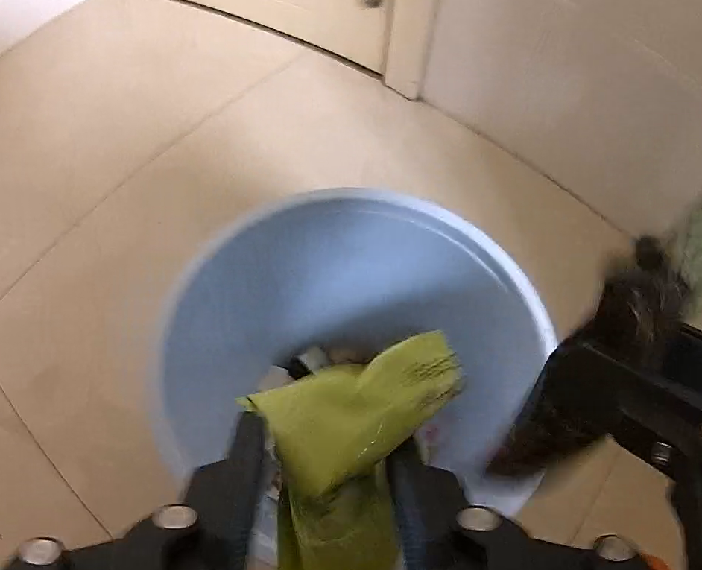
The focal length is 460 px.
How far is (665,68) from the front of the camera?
40.0cm

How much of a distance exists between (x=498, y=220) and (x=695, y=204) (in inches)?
11.03

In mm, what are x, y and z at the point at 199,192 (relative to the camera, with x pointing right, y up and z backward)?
(-182, 114, -540)

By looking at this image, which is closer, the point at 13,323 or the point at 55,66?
the point at 13,323

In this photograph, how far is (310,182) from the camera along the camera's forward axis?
0.56 metres

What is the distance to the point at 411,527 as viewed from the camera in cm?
7.6

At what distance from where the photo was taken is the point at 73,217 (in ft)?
1.69

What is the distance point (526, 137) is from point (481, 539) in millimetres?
645

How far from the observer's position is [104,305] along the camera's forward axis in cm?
45.9

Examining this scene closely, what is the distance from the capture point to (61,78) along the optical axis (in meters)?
0.67

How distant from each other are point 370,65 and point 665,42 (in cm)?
46.2

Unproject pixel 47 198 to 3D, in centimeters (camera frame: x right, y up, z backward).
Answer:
(-40.8, 12.4, -53.2)

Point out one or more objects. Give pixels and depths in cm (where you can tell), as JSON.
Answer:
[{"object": "round light-blue bin", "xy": [200, 270]}, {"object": "crumpled green wrapper", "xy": [349, 426], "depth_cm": 10.2}]

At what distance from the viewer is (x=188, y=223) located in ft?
1.69

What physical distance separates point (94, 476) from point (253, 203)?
345mm

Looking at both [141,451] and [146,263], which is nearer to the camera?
[141,451]

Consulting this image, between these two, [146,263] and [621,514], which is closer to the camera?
[621,514]

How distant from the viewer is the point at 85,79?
66.6 centimetres
